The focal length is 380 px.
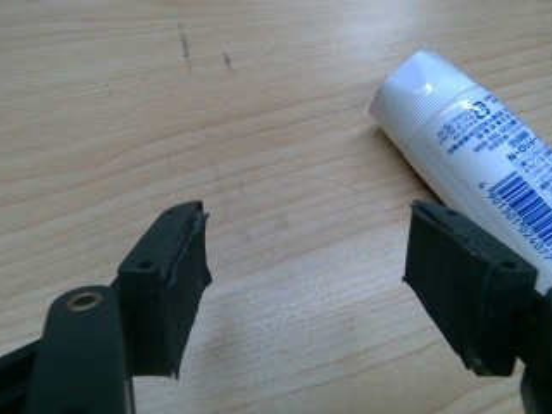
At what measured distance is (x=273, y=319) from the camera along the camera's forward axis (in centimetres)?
13.8

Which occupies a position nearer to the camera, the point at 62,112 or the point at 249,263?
the point at 249,263

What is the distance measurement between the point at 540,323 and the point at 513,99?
0.169 metres

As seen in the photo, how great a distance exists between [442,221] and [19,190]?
16.9cm

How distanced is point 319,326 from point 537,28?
0.222m

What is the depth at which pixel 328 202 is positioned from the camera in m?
0.163

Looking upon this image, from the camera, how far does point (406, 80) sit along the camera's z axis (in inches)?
5.97

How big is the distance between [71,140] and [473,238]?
0.173m

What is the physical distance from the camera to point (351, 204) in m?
0.163

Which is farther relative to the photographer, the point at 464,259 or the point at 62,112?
the point at 62,112

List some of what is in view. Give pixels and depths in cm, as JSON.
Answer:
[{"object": "white toothpaste tube", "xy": [497, 173], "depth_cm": 13.5}]

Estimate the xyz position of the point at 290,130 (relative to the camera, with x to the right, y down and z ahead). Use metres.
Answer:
(0.007, -0.037, 0.181)

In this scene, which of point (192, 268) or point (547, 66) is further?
point (547, 66)

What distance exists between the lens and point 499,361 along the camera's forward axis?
7.3 cm

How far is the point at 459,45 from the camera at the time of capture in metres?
0.215

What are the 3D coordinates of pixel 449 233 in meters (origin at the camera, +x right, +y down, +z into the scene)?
(0.037, 0.006, 0.081)

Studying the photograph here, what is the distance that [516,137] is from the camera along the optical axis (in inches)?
5.40

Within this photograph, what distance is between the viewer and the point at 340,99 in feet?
0.631
